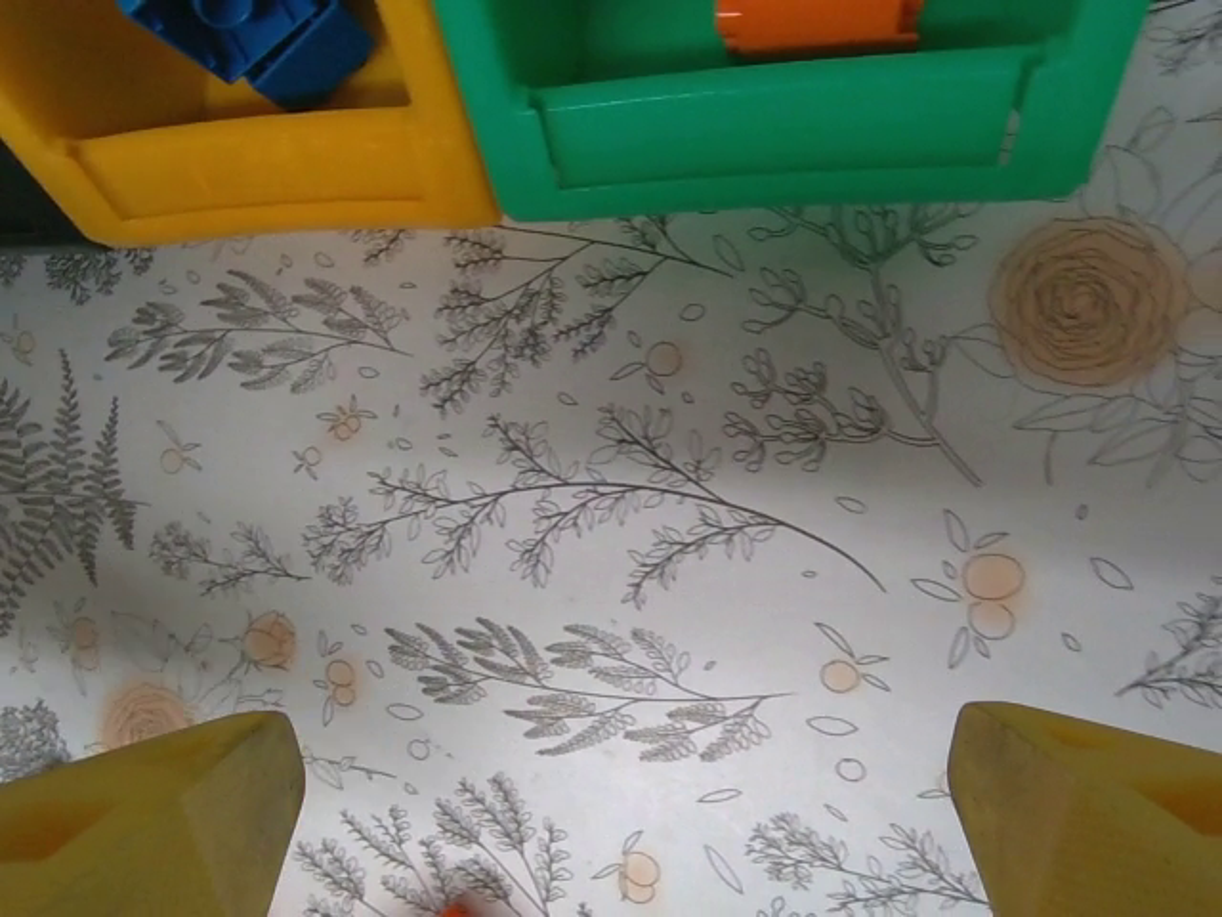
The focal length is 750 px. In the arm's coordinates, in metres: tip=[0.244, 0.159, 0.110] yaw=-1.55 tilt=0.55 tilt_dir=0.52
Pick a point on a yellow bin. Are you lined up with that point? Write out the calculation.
Yellow bin: at (155, 151)
Going straight down, the gripper lands at: (731, 614)
Offset right in the image ≈ -0.129 m
Offset up in the image ≈ 0.115 m
Image right, in the arm's axes = (cos(yaw), sin(yaw)) = (cos(-1.55), sin(-1.55)) = (0.021, -1.000)
Image up, in the arm's axes = (-sin(yaw), cos(yaw)) = (1.000, 0.021)
Move = offset right × image right + offset up × image up = -0.129 × (0.021, -1.000) + 0.115 × (1.000, 0.021) = (0.112, 0.131) m
Target = tip + move = (0.244, 0.159) + (0.112, 0.131) = (0.356, 0.290) m
Length of the move = √(0.112² + 0.131²) = 0.172 m
Lined up (within 0.02 m)? 0.172 ≥ 0.02, so no
